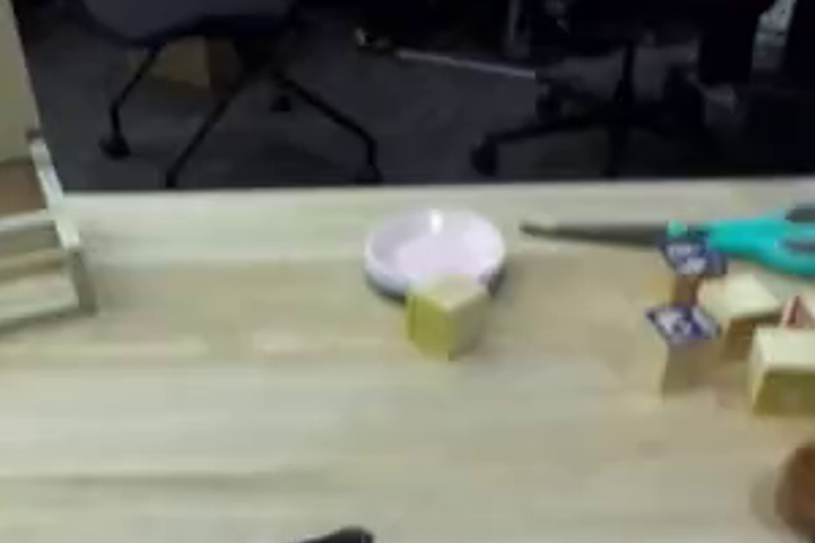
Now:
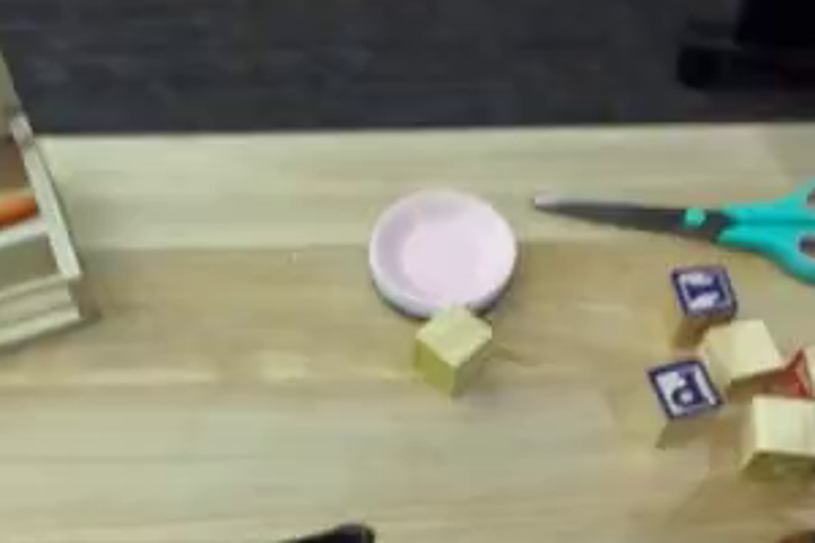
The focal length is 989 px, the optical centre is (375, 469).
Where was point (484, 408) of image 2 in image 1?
[481, 367]
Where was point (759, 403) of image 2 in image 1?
[760, 332]
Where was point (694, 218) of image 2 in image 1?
[676, 230]
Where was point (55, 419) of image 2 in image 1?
[42, 380]
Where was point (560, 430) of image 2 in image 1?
[560, 382]
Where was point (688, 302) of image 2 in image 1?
[679, 266]
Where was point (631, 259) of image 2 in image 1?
[620, 264]
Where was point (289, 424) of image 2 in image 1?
[281, 381]
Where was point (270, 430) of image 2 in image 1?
[261, 385]
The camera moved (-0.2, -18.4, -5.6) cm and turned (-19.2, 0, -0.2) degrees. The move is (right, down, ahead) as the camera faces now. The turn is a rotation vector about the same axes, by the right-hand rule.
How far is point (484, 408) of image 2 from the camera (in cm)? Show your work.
Same point in image 1: (481, 367)
Lens distortion: small
Corrected for the turn = (481, 367) rotated by (19.2, 0, 0.2) degrees = (492, 6)
Parallax in y = 6 - 408 = -402 px
Pixels from centre = 6 - 469 = -463 px
Depth = (focal length * move down - pixels from centre * move ahead) / parallax = (989 * (-18.4) - (-463) * (-5.6)) / (-402) = (-18197.6 - 2592.8) / (-402) = -20790.4 / (-402) = 51.7 cm
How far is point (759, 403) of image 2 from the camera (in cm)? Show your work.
Same point in image 1: (760, 332)
Lens distortion: small
Corrected for the turn = (760, 332) rotated by (19.2, 0, 0.2) degrees = (804, -35)
Parallax in y = -35 - 403 = -438 px
Pixels from centre = -35 - 469 = -504 px
Depth = (focal length * move down - pixels from centre * move ahead) / parallax = (989 * (-18.4) - (-504) * (-5.6)) / (-438) = (-18197.6 - 2822.4) / (-438) = -21020 / (-438) = 48.0 cm
